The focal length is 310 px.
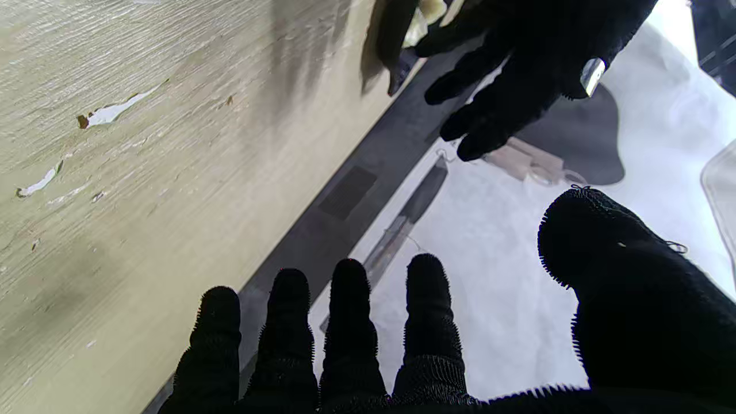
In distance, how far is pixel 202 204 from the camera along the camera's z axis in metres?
0.226

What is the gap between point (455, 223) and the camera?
1.792 ft

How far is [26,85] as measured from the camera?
0.093 meters

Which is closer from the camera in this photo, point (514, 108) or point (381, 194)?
point (514, 108)

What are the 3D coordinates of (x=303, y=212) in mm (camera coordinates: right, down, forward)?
(-88, 5, 520)

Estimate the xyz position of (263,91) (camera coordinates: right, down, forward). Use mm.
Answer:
(-63, -79, 212)

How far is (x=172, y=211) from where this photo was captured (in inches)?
7.77

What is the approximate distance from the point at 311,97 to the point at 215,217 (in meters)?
0.136

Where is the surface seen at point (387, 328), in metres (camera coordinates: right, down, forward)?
(0.044, 0.167, 0.439)

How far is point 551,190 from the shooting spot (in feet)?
2.050

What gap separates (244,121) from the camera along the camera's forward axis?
0.212 metres

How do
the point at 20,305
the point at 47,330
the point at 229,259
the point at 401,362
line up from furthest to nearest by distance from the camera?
the point at 401,362, the point at 229,259, the point at 47,330, the point at 20,305

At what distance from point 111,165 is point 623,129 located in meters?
1.001

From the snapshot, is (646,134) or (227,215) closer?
(227,215)

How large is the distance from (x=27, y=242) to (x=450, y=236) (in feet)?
1.644

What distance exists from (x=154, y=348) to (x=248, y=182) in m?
0.183

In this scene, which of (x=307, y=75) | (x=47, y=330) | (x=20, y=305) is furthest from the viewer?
(x=307, y=75)

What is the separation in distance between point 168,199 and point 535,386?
49.1cm

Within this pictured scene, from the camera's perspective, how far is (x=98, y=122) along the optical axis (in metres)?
0.121

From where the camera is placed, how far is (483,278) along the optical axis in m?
0.497

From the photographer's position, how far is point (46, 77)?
0.318 feet

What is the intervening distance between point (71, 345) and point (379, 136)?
55.0cm

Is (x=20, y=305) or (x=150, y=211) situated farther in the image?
(x=150, y=211)
